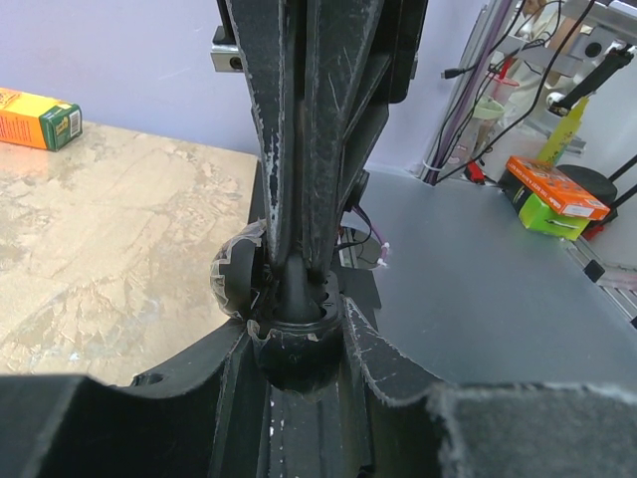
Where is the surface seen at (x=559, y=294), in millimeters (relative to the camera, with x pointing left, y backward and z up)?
(-347, -567, -77)

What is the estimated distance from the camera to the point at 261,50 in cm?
9.7

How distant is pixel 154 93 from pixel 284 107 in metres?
0.665

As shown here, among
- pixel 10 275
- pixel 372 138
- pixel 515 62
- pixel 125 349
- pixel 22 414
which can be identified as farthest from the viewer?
pixel 515 62

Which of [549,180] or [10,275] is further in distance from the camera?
[549,180]

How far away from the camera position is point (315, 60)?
0.096 meters

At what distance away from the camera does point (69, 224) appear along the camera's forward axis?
0.434 meters

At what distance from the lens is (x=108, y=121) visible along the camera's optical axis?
0.679 metres

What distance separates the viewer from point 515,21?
1.980ft

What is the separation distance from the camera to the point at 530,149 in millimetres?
823

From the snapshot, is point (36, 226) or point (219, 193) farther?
point (219, 193)

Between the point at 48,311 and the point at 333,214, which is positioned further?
the point at 48,311

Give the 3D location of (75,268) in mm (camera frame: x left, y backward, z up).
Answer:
(251, -386, -26)

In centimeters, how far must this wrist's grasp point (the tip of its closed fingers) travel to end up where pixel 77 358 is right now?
26.5

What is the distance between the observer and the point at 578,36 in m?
0.637

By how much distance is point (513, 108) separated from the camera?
83.7 centimetres

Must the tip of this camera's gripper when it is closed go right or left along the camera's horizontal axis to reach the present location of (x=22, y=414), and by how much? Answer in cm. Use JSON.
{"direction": "left", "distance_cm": 1.7}

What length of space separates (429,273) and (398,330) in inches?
5.06

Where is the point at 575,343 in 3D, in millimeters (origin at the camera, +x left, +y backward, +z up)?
(-317, -486, -128)

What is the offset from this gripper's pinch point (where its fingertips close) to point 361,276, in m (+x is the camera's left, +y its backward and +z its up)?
(-0.054, -0.331, -0.018)

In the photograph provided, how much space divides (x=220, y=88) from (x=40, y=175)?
1.019ft

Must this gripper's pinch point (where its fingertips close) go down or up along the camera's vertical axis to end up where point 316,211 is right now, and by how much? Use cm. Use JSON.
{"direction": "up", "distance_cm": 3.3}

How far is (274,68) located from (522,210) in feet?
2.451

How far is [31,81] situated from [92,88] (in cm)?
9.3

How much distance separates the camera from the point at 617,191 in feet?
5.715

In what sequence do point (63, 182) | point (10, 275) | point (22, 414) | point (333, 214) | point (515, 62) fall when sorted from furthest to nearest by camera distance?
point (515, 62) → point (63, 182) → point (10, 275) → point (333, 214) → point (22, 414)

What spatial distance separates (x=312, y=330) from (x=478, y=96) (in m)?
0.705
